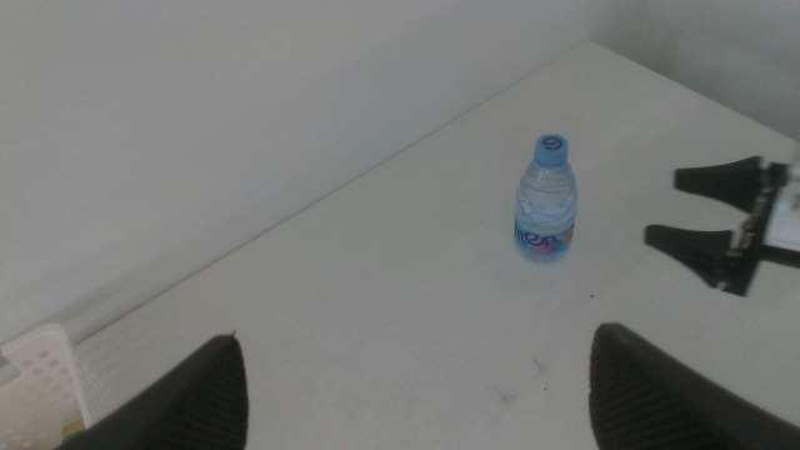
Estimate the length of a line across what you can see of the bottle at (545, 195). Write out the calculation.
Physical size: about 6.0 cm
Edges: (516, 195), (576, 195)
Apparent size = 576 - 516 = 60 px
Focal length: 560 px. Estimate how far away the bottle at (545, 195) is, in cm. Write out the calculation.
Depth = focal length * physical size / apparent size = 560 * 6.0 / 60 = 56.0 cm
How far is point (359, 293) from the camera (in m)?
0.67
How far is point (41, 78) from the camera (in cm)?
48.4
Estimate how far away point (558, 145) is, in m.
0.54
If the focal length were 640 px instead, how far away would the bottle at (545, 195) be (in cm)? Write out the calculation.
Depth = focal length * physical size / apparent size = 640 * 6.0 / 60 = 64.0 cm
